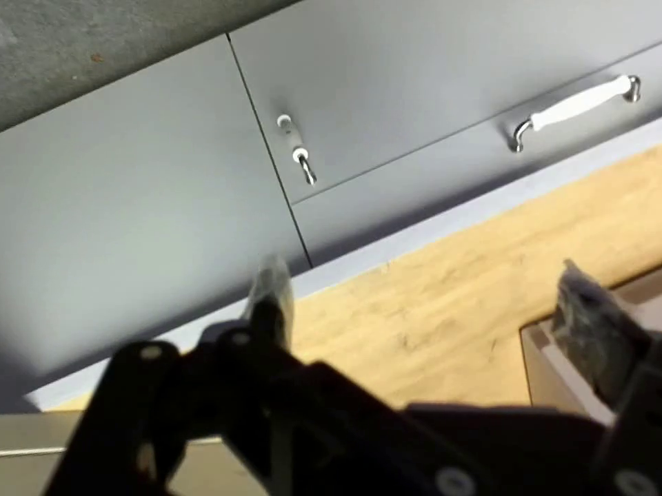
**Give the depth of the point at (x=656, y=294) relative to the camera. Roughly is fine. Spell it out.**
twenty inches

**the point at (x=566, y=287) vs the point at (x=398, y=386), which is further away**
the point at (x=398, y=386)

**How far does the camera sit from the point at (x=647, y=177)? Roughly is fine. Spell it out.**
seventeen inches

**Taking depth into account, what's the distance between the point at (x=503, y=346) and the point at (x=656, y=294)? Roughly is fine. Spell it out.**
six inches

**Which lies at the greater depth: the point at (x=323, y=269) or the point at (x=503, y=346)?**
the point at (x=503, y=346)

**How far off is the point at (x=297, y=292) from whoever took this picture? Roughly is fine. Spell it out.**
sixteen inches

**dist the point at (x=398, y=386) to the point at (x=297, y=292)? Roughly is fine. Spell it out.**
eight inches

